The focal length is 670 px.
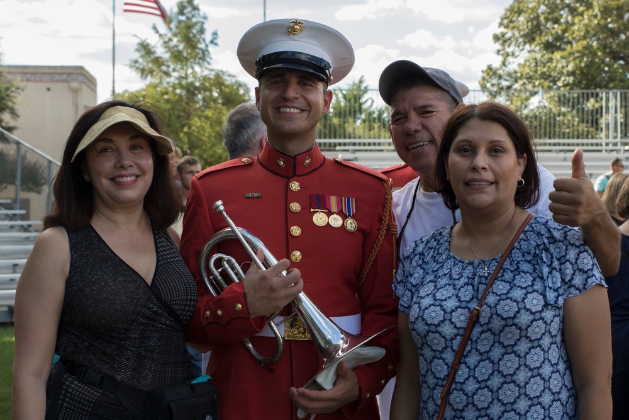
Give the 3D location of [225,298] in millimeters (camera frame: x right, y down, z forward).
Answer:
(-373, 369, 2793)

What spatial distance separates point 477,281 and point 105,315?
1.43 metres

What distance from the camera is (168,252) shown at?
2.94 m

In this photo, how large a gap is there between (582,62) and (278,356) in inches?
1072

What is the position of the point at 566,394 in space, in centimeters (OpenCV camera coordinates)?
(87, 64, 231)

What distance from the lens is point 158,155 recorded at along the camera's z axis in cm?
313

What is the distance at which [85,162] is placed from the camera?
2871 mm

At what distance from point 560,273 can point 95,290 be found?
1741 mm

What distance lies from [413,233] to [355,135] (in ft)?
55.0

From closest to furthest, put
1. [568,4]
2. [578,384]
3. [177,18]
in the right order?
[578,384] < [177,18] < [568,4]

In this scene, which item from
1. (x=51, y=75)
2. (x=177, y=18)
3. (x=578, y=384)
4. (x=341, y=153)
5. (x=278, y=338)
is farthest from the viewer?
(x=51, y=75)

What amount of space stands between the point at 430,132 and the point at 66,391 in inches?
81.0

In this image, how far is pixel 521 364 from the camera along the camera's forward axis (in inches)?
89.7

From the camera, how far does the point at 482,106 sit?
2.60m

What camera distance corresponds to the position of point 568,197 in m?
2.33

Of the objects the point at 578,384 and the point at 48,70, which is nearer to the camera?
the point at 578,384

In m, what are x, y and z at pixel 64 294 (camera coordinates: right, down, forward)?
(-0.99, 0.33, 2.63)

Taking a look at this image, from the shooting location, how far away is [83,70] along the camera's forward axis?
3634cm

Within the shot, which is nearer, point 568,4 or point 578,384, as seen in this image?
point 578,384

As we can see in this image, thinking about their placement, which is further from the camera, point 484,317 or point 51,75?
point 51,75

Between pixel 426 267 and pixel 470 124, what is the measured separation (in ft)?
1.90

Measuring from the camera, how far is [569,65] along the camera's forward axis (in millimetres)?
27391

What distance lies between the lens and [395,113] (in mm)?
3531
